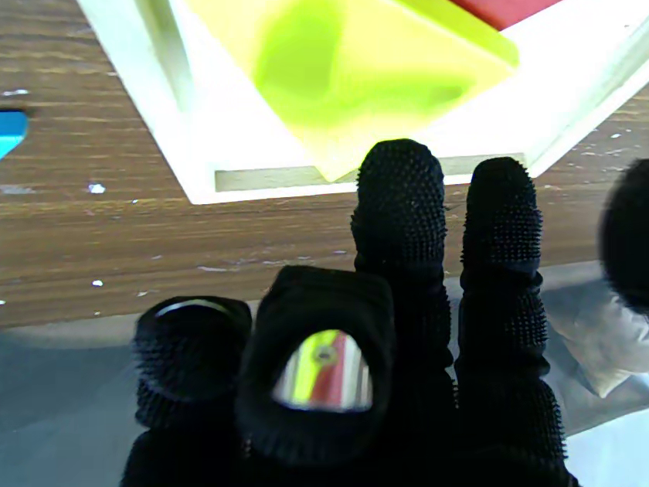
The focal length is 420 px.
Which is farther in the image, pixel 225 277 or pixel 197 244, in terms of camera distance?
pixel 225 277

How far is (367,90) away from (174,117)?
0.177ft

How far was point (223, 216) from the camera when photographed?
218mm

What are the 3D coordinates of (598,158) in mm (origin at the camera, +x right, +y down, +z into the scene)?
(144, -45, 209)

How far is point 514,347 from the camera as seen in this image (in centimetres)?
9.9

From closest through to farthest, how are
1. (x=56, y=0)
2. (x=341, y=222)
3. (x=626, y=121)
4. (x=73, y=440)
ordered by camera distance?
(x=56, y=0), (x=626, y=121), (x=341, y=222), (x=73, y=440)

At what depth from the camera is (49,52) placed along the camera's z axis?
4.29 inches

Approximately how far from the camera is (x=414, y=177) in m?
0.083

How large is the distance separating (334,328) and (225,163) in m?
0.114

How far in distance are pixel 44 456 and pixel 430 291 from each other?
45.7 cm

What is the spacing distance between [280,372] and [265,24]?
72mm

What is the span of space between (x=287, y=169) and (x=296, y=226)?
0.072 meters

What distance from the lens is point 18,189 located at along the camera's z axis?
0.168 meters

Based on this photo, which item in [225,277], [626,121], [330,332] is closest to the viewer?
[330,332]

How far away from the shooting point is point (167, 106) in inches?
4.56

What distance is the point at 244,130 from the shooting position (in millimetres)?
143

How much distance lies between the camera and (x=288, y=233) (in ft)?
0.824

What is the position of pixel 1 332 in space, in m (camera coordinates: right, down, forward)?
(-0.283, 0.078, 0.397)

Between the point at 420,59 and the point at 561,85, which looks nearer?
the point at 420,59

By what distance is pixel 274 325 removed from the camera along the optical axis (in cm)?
6.7

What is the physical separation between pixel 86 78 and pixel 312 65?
0.063 metres

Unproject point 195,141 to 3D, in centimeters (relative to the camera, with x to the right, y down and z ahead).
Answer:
(-4.0, -3.2, 13.7)

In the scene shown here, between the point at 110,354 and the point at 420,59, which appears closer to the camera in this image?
the point at 420,59
